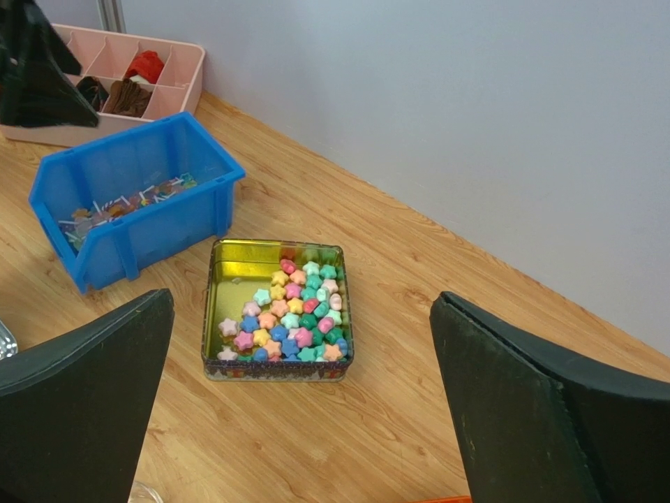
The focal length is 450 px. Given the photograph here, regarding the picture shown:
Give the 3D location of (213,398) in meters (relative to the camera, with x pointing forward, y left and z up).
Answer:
(0.502, 0.138, -0.167)

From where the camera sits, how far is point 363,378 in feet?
1.813

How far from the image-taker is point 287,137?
809mm

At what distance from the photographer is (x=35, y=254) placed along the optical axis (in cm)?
56.9

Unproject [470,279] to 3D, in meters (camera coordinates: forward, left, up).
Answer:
(0.682, -0.199, -0.042)

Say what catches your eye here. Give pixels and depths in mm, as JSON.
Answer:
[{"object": "shallow square tin", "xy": [240, 274], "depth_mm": 608}]

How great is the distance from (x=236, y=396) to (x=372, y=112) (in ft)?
1.459

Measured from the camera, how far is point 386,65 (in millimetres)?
621

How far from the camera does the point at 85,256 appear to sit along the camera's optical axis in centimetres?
48.9

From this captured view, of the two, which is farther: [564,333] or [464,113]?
[564,333]

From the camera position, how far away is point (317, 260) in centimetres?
62.3

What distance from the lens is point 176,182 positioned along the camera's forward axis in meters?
0.682

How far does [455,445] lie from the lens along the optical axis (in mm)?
525

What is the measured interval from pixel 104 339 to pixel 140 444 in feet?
0.127

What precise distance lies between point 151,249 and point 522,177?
1.633 ft

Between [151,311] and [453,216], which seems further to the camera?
[453,216]

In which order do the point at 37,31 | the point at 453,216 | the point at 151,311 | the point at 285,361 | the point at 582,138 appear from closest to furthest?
the point at 151,311
the point at 37,31
the point at 285,361
the point at 582,138
the point at 453,216

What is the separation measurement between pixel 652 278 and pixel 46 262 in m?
0.788
